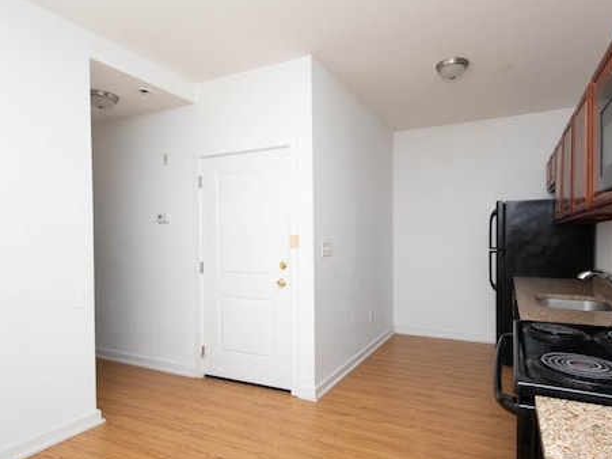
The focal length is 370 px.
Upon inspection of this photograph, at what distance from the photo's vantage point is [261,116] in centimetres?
303

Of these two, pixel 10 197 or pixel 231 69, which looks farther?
pixel 231 69

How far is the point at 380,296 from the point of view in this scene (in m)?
4.14

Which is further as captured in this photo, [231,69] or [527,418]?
[231,69]

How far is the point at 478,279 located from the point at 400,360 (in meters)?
1.40

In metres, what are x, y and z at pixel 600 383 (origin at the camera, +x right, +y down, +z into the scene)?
(0.75, 0.39, 0.84)

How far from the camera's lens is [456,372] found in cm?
315

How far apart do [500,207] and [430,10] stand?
1991mm

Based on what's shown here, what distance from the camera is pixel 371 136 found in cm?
393

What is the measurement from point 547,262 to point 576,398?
9.53 ft

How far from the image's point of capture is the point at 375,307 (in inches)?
157

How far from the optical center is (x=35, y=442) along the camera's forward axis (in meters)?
2.27

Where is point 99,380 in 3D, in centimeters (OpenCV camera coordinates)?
(-176, 132, 334)

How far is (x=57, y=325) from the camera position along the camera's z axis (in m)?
2.40

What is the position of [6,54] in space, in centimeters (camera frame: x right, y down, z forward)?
(-164, -96, 227)

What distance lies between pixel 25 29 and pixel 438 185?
3870 mm

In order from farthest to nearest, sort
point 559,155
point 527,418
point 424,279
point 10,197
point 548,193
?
point 424,279 > point 548,193 > point 559,155 > point 10,197 > point 527,418

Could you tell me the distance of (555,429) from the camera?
0.69m

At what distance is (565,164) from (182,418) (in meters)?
3.18

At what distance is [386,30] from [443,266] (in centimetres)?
283

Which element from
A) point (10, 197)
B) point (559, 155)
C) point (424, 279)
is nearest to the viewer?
point (10, 197)

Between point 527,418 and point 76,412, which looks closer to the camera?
point 527,418

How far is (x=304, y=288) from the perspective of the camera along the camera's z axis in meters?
2.83
